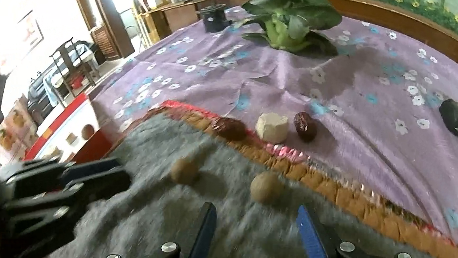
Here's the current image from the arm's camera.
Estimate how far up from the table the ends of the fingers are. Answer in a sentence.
The tips are 16 millimetres up.

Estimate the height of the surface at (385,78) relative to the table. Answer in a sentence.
Its height is 0 millimetres.

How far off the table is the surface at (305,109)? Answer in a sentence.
It's 17 millimetres up.

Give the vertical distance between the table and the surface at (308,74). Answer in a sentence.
It's 19 millimetres up.

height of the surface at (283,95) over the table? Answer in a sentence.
Its height is 16 millimetres.

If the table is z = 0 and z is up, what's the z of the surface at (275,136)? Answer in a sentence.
It's 18 millimetres up.

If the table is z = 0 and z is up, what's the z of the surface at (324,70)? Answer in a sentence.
It's 16 millimetres up.

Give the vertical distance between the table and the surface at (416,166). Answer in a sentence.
Its height is 0 millimetres.

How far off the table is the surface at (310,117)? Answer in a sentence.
Its height is 17 millimetres.

